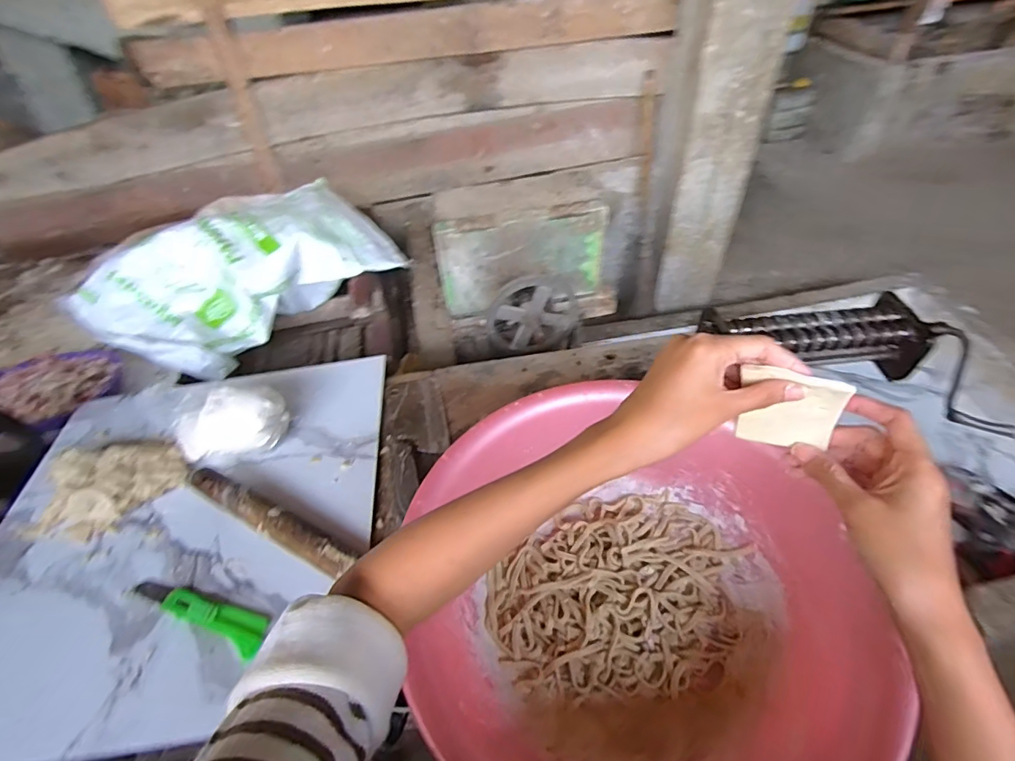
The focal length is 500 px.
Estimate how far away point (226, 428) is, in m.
0.650
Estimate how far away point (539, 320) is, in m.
1.036
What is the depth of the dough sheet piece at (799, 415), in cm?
32.7
